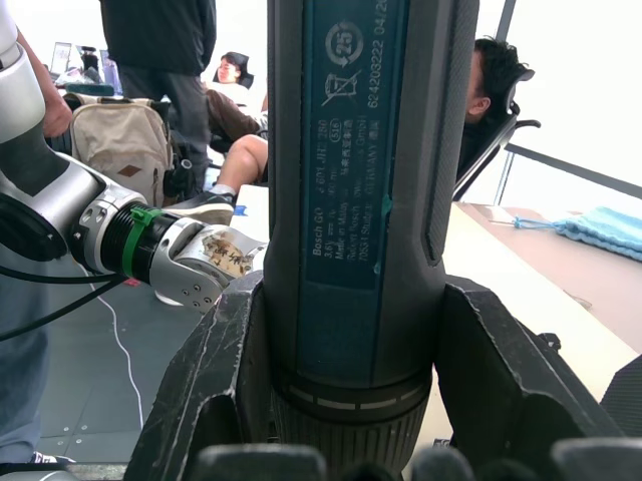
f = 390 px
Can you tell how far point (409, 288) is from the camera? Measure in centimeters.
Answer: About 7.1 cm from the camera.
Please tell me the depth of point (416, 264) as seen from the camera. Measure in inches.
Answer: Depth: 2.8 in.
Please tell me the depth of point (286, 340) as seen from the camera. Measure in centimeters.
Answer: It's 7.9 cm away.
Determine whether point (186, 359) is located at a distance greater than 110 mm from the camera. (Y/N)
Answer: N
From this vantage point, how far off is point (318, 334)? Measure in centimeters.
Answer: Point (318, 334) sits about 7.5 cm away.
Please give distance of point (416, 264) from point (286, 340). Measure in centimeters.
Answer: Roughly 3.0 cm.
